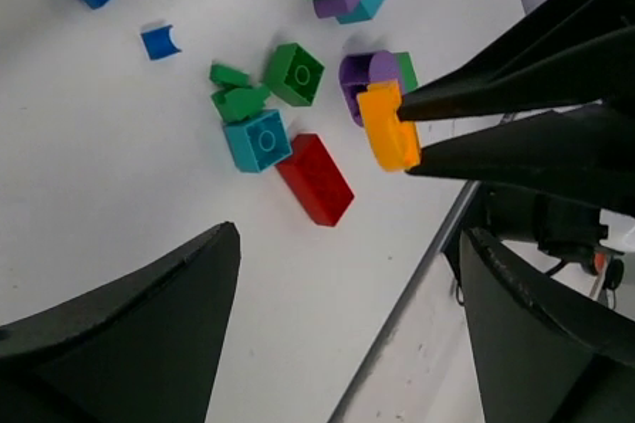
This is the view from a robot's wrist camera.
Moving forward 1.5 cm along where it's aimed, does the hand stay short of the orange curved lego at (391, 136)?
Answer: Yes.
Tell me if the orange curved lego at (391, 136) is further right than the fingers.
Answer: Yes.
